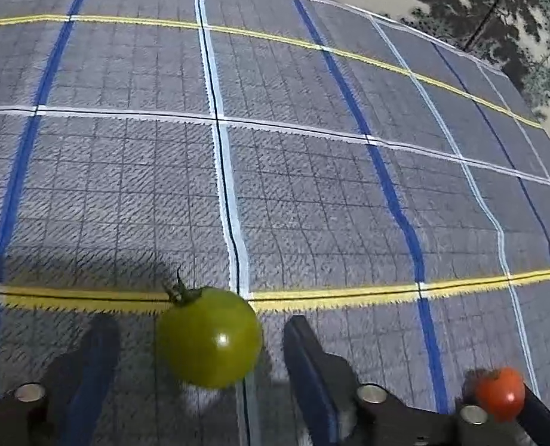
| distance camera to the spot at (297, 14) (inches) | 12.4 |
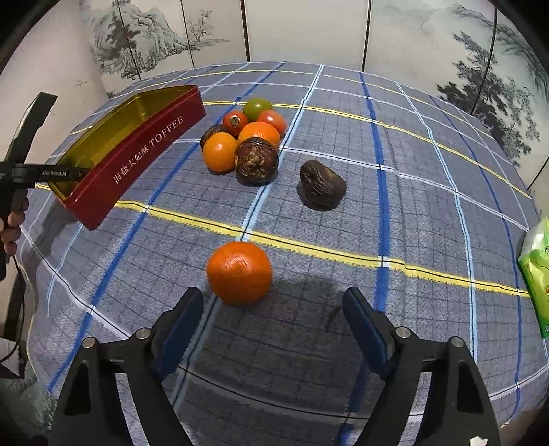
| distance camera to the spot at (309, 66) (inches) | 16.5 |
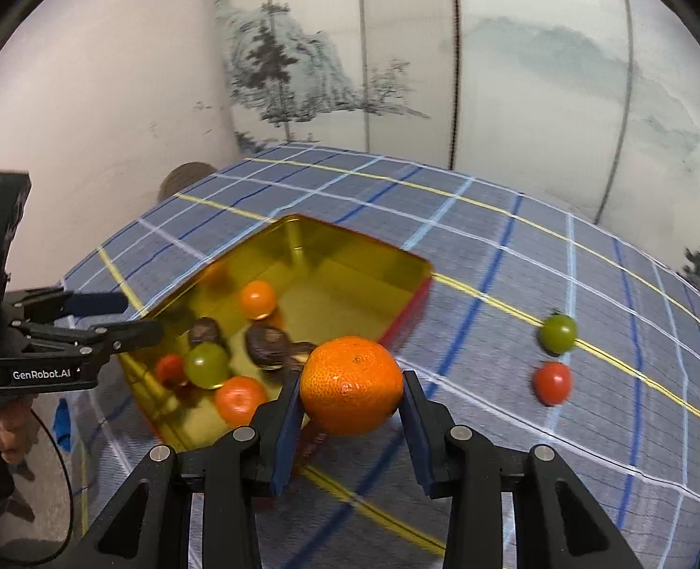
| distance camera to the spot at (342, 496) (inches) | 5.7 |
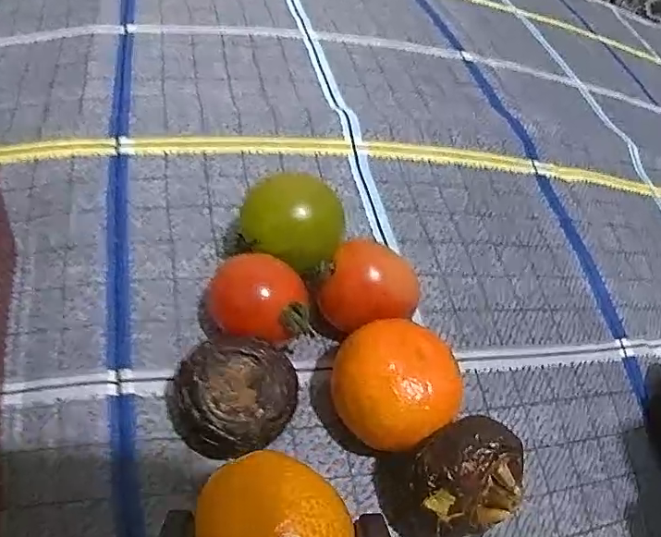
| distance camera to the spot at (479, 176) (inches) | 10.8 |
